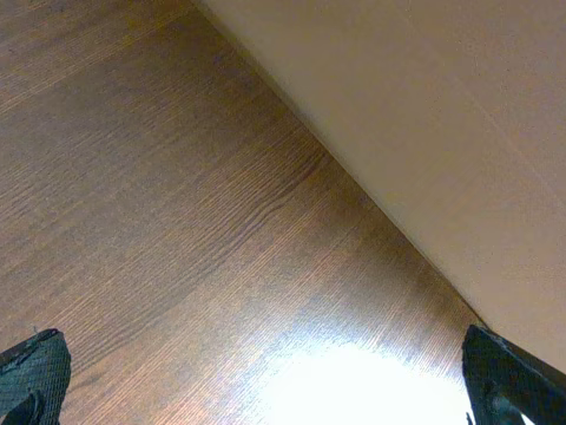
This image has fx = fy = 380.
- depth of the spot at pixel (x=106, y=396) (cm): 35.0
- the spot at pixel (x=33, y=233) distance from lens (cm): 36.6
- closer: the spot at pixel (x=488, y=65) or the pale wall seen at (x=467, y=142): spot at pixel (x=488, y=65)
